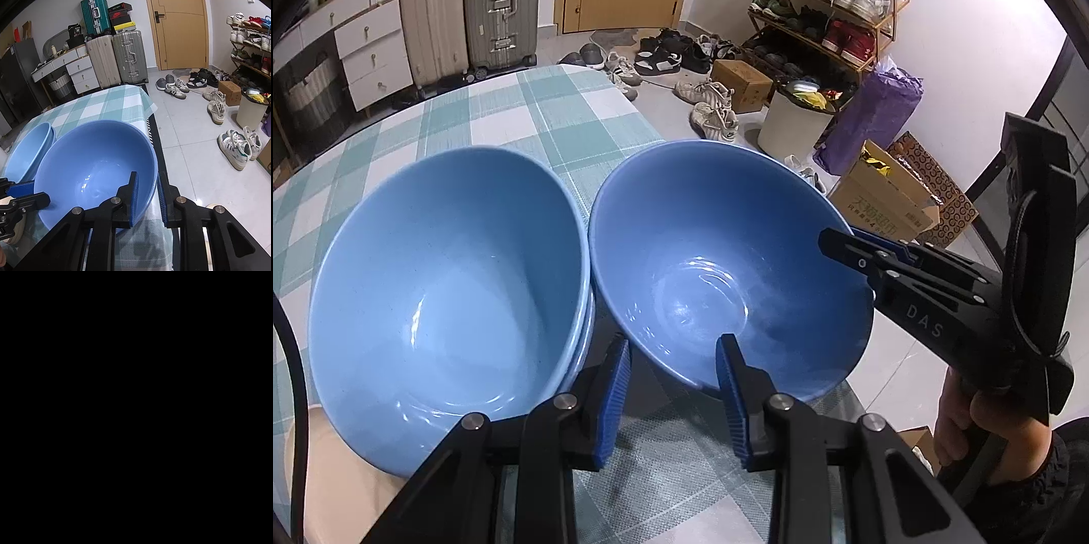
Prompt: Please compute the straight-line distance between the bin at [249, 110] and the point at [183, 186].
Response: The segment joining the bin at [249, 110] and the point at [183, 186] has a length of 80 centimetres.

Prompt: For the bin at [249, 110] and the point at [103, 148], which is farther from the camera?
Response: Ranking the bin at [249, 110] and the point at [103, 148] by depth, the farther comes out as the bin at [249, 110].

Prompt: Out of the point at [95, 179] and the point at [152, 59], which one is the farther away?
Response: Of the two, the point at [95, 179] and the point at [152, 59], the farther is the point at [152, 59].

Prompt: How big is the depth gap between the point at [229, 176] and the point at [54, 214]?
Response: Behind the point at [54, 214], at a greater camera distance, sits the point at [229, 176], by 48 centimetres.

